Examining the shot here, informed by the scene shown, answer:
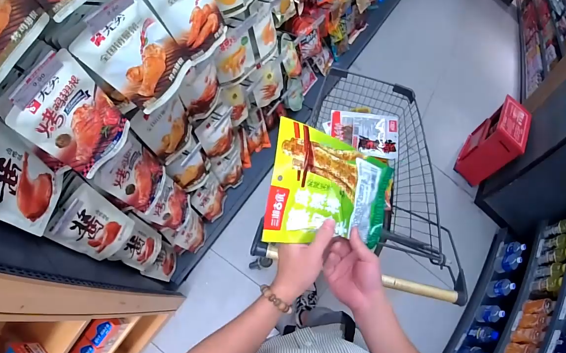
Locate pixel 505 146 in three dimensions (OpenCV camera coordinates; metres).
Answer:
(1.196, -0.202, 1.291)

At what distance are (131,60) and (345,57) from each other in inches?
69.38

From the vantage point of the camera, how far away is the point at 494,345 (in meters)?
1.027

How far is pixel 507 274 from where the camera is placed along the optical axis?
1.325 metres

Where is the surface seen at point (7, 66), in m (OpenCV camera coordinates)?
(-0.396, -0.190, 0.293)

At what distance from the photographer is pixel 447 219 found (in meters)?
1.545

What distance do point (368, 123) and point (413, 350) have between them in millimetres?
1032

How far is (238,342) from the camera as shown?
37.6 cm

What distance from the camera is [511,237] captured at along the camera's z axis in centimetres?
143.9

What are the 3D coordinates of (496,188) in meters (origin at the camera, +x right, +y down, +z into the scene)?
(1.272, 0.018, 1.463)

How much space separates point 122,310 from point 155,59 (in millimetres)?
720

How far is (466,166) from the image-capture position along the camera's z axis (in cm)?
175.0

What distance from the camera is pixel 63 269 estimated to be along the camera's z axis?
538 mm

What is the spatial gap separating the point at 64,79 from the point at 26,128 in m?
0.111

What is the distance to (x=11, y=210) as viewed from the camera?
413 mm

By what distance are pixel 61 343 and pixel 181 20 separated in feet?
2.953

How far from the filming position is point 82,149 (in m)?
0.509
